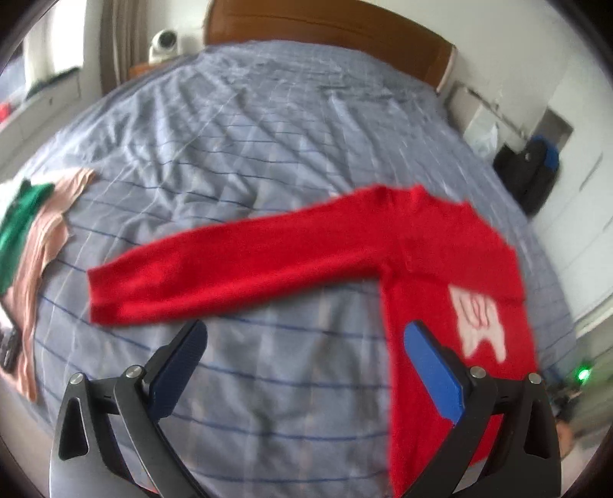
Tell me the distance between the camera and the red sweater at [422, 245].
Along the camera's viewing axis, the red sweater at [422, 245] is 30.9 centimeters out.
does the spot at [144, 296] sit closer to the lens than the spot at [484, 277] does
Yep
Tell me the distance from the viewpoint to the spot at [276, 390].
The camera sees the spot at [276, 390] at a depth of 17.1 centimeters.
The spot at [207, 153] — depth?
In camera coordinates, the spot at [207, 153] has a depth of 31.7 centimeters.
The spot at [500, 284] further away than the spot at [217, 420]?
Yep
